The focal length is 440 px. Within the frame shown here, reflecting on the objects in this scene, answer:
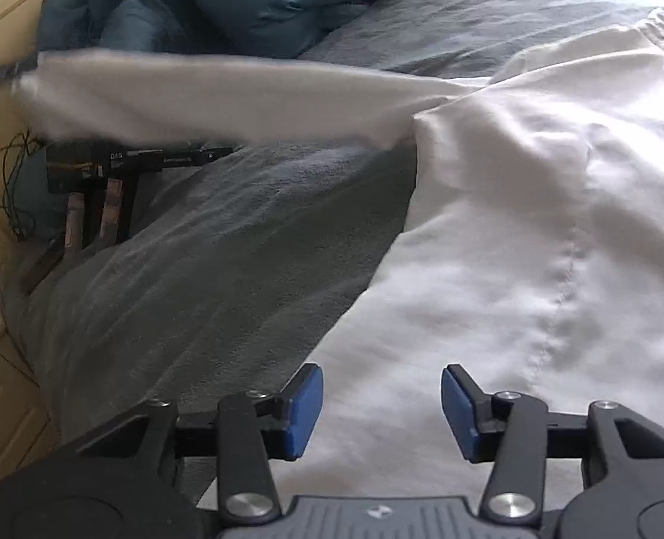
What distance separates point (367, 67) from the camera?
56.6 centimetres

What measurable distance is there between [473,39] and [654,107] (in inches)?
11.96

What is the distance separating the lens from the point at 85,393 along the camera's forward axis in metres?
0.350

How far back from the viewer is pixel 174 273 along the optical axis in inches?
15.24

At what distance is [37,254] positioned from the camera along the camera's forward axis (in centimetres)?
65.3

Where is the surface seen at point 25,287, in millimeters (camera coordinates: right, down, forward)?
(-495, 28, 598)

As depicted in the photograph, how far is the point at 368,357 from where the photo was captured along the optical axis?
0.221m

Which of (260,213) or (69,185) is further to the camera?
(69,185)

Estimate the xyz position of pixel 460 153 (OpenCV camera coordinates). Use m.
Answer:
(0.084, -0.078, 0.284)

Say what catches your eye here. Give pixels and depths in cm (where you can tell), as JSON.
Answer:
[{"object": "sleeve", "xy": [229, 93]}, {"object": "shirt", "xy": [581, 260], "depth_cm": 20.4}, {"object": "bed", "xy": [229, 260], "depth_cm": 36.0}]

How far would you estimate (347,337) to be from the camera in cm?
23.3

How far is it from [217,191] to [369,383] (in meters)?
0.331

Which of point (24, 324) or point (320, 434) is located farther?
point (24, 324)

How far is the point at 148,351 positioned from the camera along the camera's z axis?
329 mm

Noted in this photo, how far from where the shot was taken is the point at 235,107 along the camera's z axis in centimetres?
31.7

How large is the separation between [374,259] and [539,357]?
0.411 ft

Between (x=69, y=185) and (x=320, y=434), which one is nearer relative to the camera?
(x=320, y=434)

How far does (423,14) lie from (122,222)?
57.5cm
